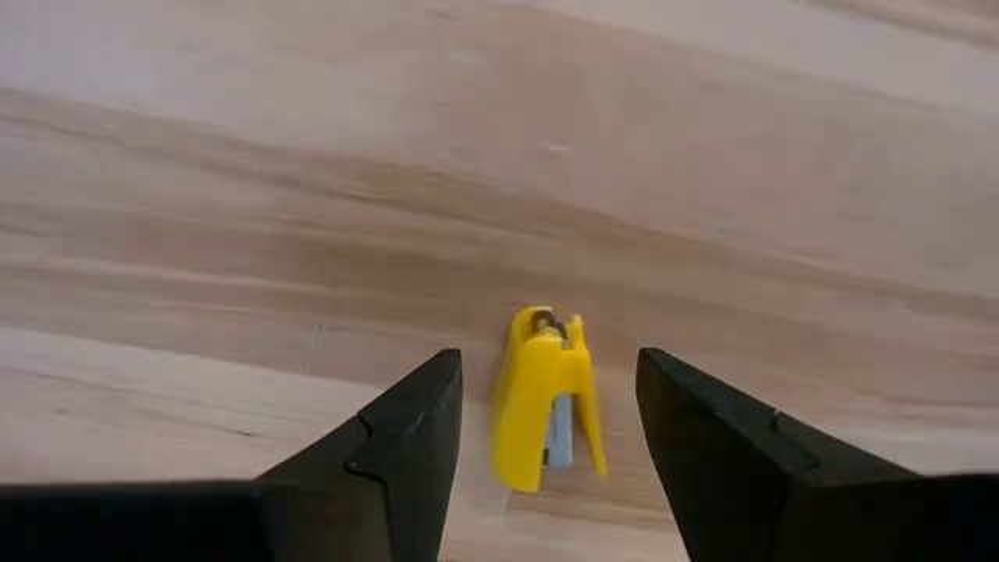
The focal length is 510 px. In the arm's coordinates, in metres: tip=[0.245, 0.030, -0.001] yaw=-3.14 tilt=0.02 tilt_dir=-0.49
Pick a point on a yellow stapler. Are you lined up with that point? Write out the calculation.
Yellow stapler: pixel (545, 400)
Going straight down, the gripper lands at: (554, 368)
Error right in the image: about -0.003 m
Error up in the image: about -0.004 m
Image right, in the arm's axes = (cos(yaw), sin(yaw)) = (cos(-3.14), sin(-3.14)) = (-1.000, -0.002)
Image up, in the arm's axes = (-sin(yaw), cos(yaw)) = (0.002, -1.000)
Move = error right * image right + error up * image up = -0.003 * (-1.000, -0.002) + (-0.004) * (0.002, -1.000) = (0.003, 0.004) m
New position = tip + move = (0.245, 0.030) + (0.003, 0.004) = (0.248, 0.034) m
Length of the move = sqrt(0.003^2 + 0.004^2) = 0.005 m
Lined up (within 0.02 m)? 0.005 < 0.02, so yes
